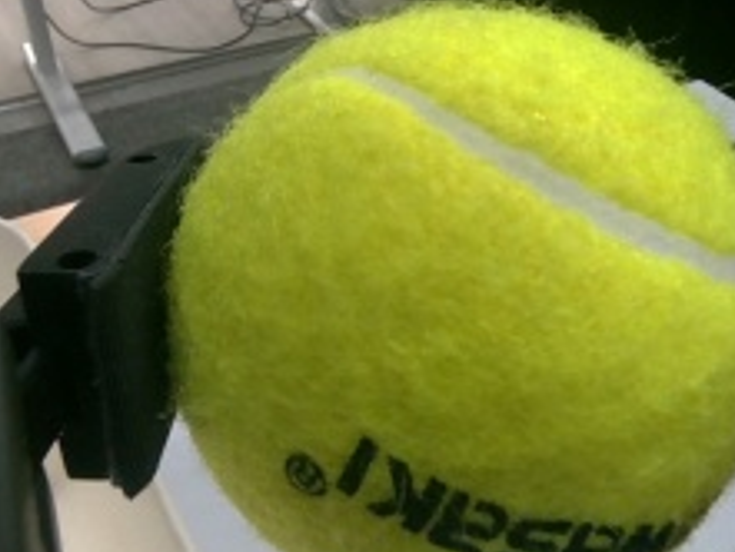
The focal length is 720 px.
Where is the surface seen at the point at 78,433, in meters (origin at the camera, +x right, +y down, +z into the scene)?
(-0.033, 0.018, 0.086)

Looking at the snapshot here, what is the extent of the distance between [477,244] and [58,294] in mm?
45

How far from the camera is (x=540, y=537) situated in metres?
0.072

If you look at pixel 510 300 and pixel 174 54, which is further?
pixel 174 54

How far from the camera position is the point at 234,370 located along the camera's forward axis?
0.080 metres

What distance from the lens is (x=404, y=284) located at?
6.9cm

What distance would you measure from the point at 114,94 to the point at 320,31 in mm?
628

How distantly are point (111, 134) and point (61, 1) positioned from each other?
0.696 meters

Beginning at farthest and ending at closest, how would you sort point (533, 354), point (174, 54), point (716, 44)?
point (174, 54)
point (716, 44)
point (533, 354)

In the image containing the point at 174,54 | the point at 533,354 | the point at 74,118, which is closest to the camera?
the point at 533,354

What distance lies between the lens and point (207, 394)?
0.085 meters

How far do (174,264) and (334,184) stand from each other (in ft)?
0.091

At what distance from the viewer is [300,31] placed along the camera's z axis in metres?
2.125

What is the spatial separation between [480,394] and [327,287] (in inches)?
0.71

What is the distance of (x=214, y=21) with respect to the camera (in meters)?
2.114

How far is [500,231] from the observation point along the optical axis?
0.067 m

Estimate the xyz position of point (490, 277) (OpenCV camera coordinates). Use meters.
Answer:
(0.012, 0.000, 0.067)

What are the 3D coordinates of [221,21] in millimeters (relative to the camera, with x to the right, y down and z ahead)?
(-427, -749, 2117)

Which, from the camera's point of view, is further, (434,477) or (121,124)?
(121,124)

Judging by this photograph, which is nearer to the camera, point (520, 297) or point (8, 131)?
point (520, 297)

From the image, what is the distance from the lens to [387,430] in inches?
2.83

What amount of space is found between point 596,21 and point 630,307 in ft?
5.562

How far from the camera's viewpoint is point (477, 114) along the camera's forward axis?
7.0cm
